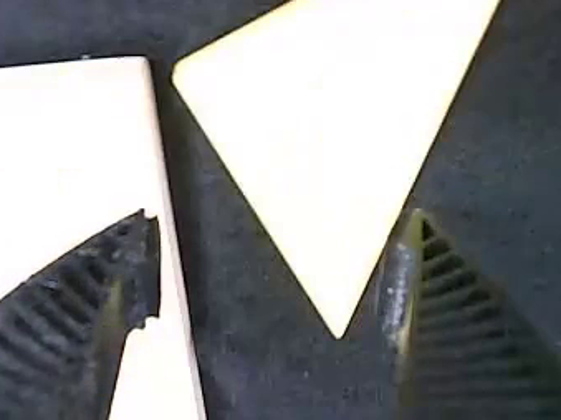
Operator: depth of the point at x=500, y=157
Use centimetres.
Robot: 15.2
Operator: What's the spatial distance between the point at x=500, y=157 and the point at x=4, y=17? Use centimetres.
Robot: 9.9
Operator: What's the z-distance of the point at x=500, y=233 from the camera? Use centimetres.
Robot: 16.2
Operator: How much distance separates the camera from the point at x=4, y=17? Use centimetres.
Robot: 13.3
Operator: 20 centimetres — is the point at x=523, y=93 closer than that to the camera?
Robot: Yes.
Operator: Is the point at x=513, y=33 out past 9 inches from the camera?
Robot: No.
